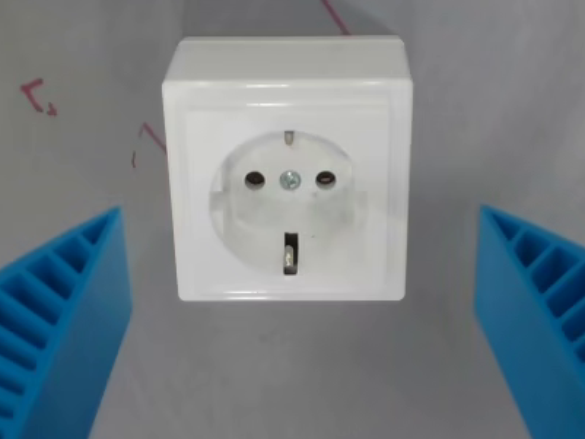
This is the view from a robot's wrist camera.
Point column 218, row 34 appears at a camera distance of 9.9 inches.
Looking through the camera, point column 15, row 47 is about 10.0 inches away.
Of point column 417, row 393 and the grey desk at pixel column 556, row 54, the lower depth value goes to the grey desk at pixel column 556, row 54.
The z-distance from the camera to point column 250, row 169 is 9.0 inches.
